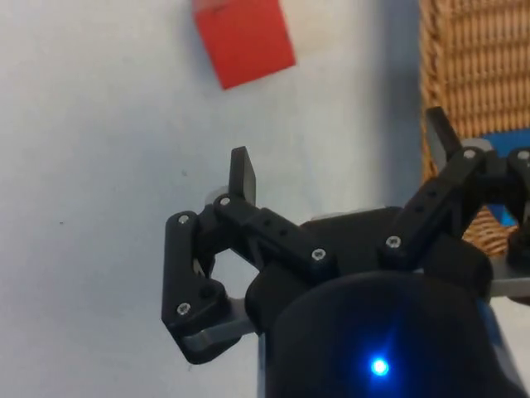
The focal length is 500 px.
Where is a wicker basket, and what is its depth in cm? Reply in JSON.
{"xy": [474, 41], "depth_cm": 34.5}
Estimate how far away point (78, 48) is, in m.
0.339
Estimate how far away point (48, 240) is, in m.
0.432
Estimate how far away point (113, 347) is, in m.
0.521
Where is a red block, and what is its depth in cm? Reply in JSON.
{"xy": [243, 32], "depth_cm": 29.2}
